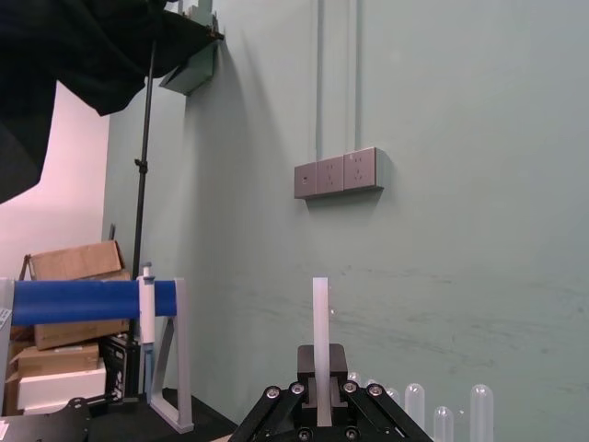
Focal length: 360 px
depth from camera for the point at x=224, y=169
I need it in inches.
Its depth is about 52.4 in.

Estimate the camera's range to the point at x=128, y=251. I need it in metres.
The point at x=128, y=251 sits about 2.092 m away.

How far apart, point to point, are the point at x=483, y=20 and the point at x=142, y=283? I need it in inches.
The distance is about 31.3 in.

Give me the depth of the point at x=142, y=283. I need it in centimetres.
The depth is 65.3 cm.

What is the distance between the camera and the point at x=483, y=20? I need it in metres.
The camera is 0.671 m from the point at x=483, y=20.

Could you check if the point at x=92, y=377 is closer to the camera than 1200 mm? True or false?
False.

